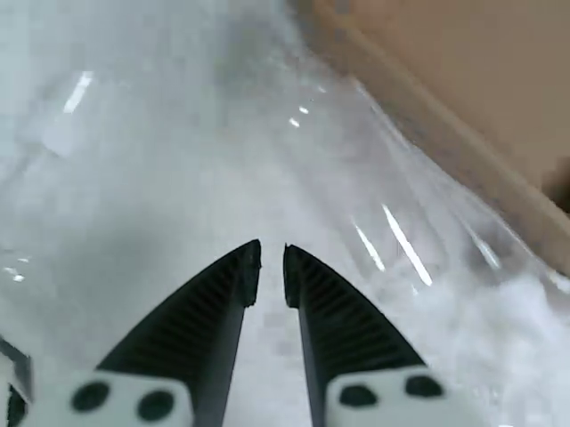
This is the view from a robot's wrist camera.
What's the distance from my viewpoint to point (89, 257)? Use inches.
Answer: 7.8
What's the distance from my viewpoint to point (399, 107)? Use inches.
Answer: 7.6
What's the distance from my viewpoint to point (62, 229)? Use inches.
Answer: 7.8
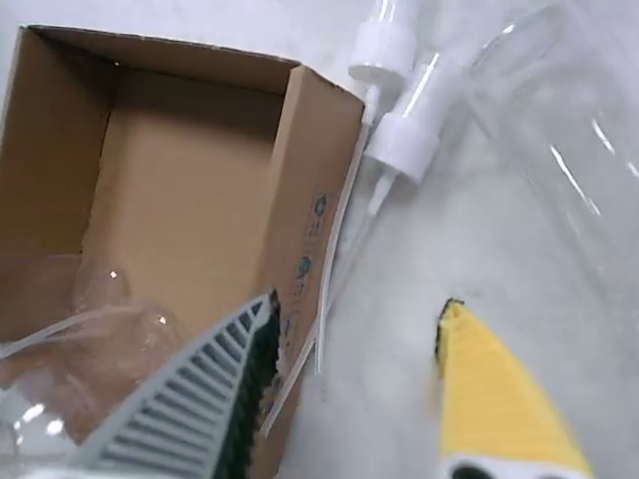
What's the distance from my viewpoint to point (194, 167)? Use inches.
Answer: 10.0
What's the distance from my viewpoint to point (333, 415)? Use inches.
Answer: 7.9
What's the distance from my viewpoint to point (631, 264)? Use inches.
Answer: 6.1
